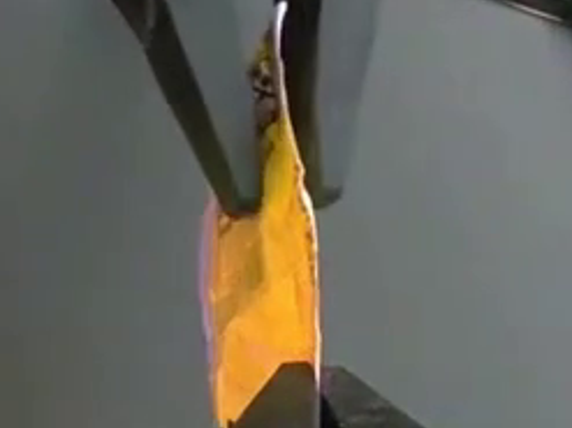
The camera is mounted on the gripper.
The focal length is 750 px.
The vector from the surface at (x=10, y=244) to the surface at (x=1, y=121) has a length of 7 cm.
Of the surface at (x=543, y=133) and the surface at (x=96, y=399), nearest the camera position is the surface at (x=96, y=399).
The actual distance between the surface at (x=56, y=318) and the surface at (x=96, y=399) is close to 4 cm.
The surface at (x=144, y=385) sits 31 cm from the camera.
